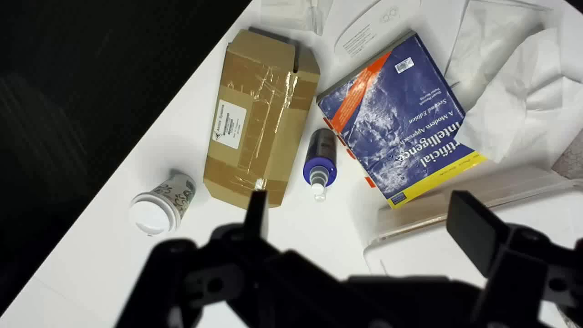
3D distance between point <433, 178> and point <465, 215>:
47.1 cm
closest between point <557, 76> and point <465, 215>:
point <465, 215>
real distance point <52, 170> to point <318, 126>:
158.0 cm
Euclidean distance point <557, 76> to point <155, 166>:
70.8 cm
